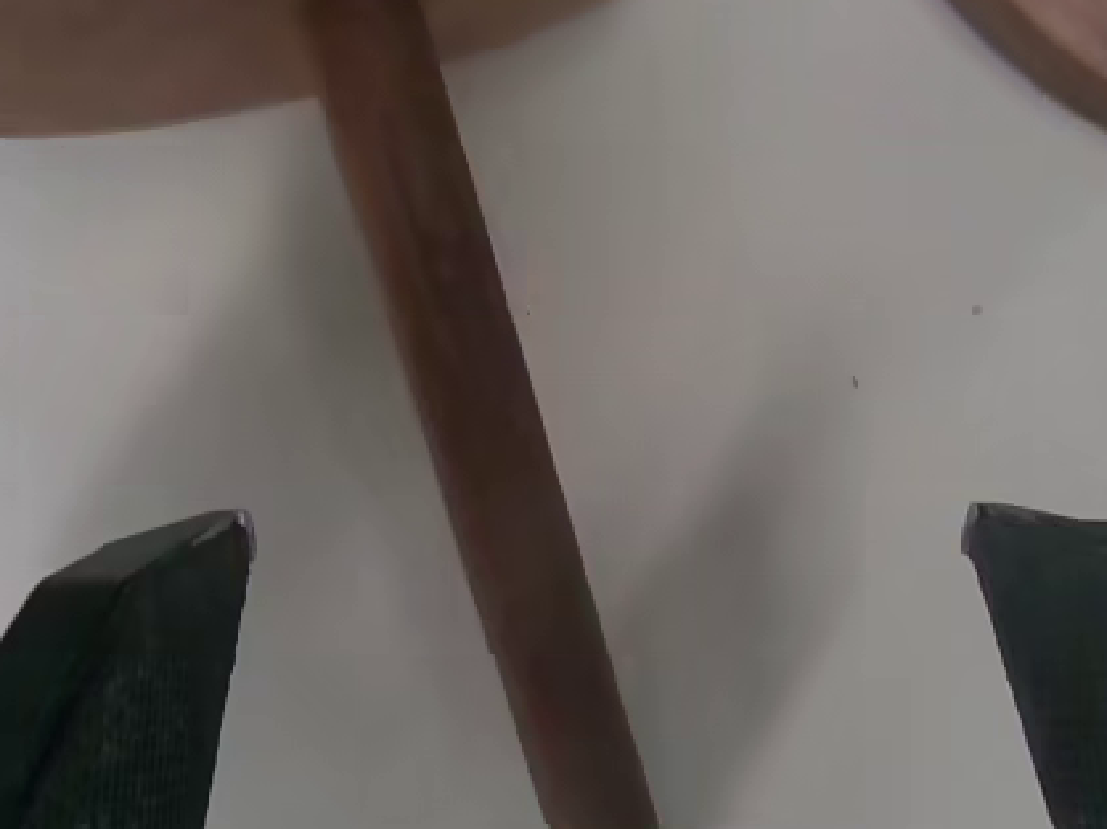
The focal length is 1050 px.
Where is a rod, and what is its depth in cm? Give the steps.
Pixel: (491, 504)
Edge pixels: (460, 549), (567, 518)
Size in the image = sqrt((567 - 460)^2 + (549 - 518)^2) = 111 px
True size: about 1.2 cm
Depth = focal length * true size / size in the image = 1050 * 1.2 / 111 = 11.4 cm
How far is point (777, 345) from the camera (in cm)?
14.7
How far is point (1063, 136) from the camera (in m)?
0.15
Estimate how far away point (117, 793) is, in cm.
7.0
